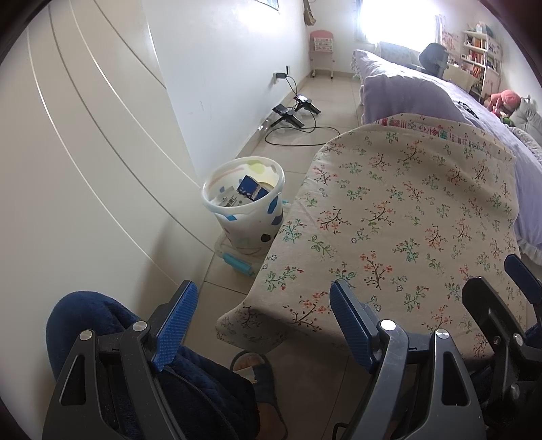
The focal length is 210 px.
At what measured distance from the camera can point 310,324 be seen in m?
0.24

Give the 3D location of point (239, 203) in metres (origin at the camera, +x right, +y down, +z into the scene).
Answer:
(-0.059, -0.056, 0.471)

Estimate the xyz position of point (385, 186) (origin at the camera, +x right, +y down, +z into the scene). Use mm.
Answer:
(248, -87, 374)

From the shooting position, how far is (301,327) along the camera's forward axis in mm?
242

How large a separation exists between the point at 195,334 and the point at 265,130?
117.3 cm

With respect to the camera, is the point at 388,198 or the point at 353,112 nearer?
the point at 388,198

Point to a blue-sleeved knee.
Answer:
(102,321)

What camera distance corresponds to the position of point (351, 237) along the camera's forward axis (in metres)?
0.31

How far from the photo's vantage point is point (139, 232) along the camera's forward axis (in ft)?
1.18

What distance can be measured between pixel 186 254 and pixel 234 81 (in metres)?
0.80

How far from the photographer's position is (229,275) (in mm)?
653

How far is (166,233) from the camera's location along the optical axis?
0.45 meters

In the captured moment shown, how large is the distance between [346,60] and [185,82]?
2.94 metres

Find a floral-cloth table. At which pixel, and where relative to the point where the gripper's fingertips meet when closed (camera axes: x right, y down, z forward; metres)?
[399, 216], offset (0.246, -0.057, 0.194)

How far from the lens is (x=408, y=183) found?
373 mm

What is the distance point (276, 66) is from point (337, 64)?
1.88 meters

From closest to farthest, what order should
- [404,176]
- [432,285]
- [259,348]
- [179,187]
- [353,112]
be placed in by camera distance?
1. [432,285]
2. [259,348]
3. [404,176]
4. [179,187]
5. [353,112]

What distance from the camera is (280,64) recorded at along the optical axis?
1264 mm

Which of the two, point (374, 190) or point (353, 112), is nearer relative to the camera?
point (374, 190)
